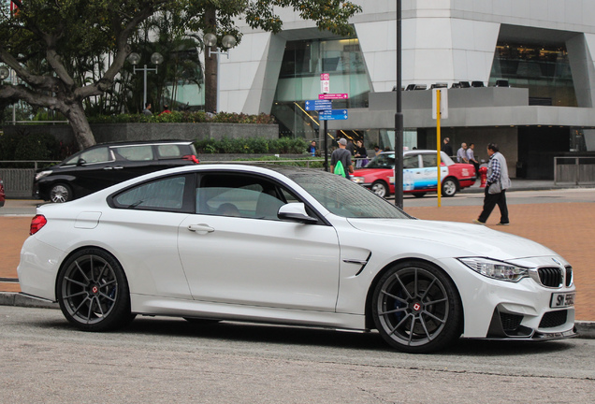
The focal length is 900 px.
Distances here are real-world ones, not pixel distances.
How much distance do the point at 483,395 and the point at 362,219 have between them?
2.14 meters

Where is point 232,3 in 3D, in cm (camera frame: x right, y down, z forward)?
(-223, -682, 3088)

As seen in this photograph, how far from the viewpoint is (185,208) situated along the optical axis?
7602 mm

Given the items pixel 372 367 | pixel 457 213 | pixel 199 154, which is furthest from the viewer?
pixel 199 154

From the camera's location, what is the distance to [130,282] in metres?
7.56

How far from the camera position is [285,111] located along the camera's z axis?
55469 millimetres

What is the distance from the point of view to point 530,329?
21.4 ft

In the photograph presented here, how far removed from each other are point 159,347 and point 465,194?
28.5m

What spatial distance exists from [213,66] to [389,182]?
898 centimetres

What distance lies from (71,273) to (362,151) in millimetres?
27423

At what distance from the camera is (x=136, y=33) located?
3784 cm

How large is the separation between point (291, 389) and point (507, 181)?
45.6ft

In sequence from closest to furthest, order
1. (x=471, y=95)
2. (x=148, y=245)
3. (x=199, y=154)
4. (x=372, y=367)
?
(x=372, y=367), (x=148, y=245), (x=199, y=154), (x=471, y=95)

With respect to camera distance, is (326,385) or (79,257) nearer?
(326,385)

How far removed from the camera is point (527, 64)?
53.7 meters

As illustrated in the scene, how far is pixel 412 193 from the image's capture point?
100 ft

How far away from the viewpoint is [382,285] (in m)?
6.71

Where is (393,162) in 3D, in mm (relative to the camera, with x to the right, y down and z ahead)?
(3186, -1321, 29906)

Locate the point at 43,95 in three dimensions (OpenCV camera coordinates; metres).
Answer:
(-9.16, -3.83, 32.47)

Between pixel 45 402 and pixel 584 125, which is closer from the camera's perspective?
pixel 45 402

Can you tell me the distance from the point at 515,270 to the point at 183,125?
26.8m

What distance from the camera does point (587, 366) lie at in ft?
20.7

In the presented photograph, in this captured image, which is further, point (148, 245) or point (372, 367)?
point (148, 245)
